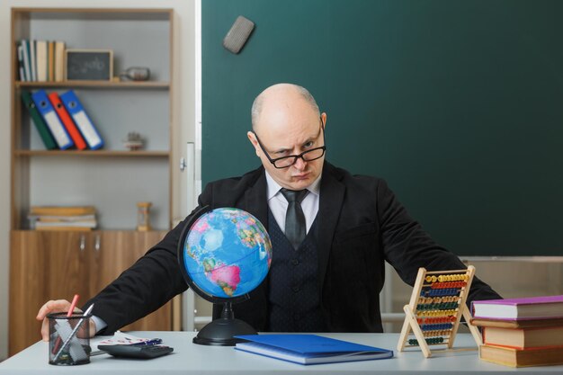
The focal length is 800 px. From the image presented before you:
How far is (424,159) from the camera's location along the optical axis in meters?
3.53

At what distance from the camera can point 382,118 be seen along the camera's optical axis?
3521 millimetres

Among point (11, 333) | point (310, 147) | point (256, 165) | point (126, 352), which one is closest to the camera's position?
point (126, 352)

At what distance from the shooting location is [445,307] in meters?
1.88

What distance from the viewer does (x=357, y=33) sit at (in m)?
3.53

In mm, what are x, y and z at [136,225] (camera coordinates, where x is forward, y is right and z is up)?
(5727, -1040, -270)

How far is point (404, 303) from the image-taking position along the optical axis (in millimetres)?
3750

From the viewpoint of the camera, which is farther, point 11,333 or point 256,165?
point 11,333

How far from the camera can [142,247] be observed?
17.3 feet

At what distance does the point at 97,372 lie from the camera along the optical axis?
5.18 feet

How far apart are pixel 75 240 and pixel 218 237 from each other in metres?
3.67

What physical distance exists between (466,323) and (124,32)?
14.0 feet

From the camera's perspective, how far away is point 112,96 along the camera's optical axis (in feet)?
18.6

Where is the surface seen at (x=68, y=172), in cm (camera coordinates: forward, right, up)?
(571, -152, 11)

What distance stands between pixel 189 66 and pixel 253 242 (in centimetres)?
394

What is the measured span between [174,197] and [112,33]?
4.08 feet

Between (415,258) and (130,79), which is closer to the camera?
(415,258)

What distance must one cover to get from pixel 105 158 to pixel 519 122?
3.19 meters

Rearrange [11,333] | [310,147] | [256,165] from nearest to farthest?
[310,147]
[256,165]
[11,333]

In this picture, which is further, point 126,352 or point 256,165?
point 256,165

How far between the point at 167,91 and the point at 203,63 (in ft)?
7.45

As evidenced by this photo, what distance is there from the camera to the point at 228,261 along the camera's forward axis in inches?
72.2

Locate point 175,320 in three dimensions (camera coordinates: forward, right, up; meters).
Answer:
(5.24, -0.69, -0.87)
